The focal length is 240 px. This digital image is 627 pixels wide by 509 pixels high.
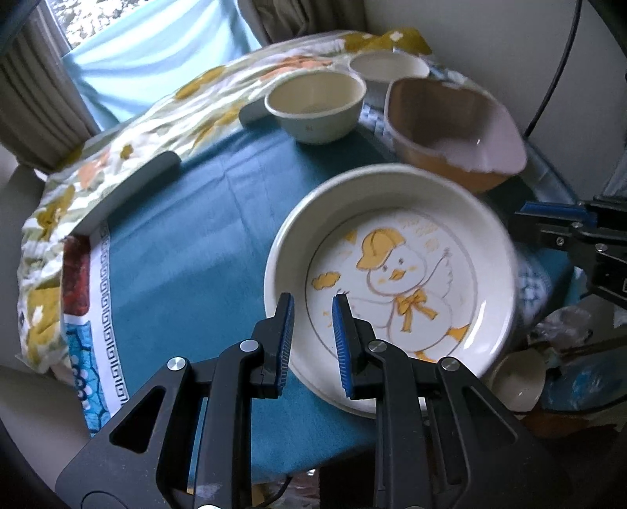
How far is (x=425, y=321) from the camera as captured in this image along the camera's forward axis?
150 mm

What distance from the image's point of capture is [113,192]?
27.3cm

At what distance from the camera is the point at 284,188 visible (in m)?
0.25

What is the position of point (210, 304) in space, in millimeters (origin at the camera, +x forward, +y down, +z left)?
(206, 61, 97)

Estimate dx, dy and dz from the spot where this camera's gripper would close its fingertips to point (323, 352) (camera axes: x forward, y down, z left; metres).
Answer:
(0.018, 0.042, -0.007)

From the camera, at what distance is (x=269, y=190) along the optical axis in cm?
25.5

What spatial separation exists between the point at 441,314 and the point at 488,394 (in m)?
0.11

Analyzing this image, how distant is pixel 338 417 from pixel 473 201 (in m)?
0.20

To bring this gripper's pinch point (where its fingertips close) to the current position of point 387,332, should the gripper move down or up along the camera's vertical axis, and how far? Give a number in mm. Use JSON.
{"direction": "down", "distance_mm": 30}

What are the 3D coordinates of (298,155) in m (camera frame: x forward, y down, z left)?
(0.272, -0.098, 0.018)

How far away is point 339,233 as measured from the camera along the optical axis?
190 mm

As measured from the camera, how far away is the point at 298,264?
0.18m

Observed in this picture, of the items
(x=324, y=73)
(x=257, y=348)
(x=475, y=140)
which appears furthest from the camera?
(x=324, y=73)

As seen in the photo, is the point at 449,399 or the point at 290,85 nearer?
the point at 449,399

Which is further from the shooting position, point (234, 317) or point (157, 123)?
point (157, 123)

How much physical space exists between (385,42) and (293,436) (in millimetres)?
1000

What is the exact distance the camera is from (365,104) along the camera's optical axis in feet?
0.99

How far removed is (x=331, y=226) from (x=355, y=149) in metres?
0.12

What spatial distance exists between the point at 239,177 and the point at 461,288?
0.26 m

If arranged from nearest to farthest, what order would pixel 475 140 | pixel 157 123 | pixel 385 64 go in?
pixel 475 140, pixel 385 64, pixel 157 123

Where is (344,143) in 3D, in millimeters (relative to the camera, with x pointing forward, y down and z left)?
(270, -114, -36)

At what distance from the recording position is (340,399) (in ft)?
0.38

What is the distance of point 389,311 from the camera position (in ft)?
0.52

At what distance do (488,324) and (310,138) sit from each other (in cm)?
24.4

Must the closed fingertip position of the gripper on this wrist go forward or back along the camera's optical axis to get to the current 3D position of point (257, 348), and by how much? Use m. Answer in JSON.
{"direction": "back", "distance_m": 0.056}

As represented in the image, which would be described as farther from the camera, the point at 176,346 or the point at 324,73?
the point at 324,73

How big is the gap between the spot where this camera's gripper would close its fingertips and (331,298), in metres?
0.04
